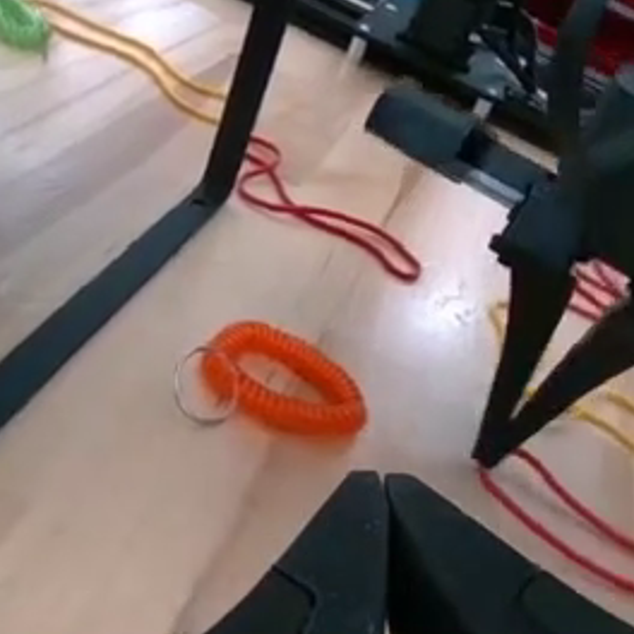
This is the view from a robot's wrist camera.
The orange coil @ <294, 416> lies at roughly 0.256 meters from the camera.
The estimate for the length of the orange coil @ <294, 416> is 0.059 meters.
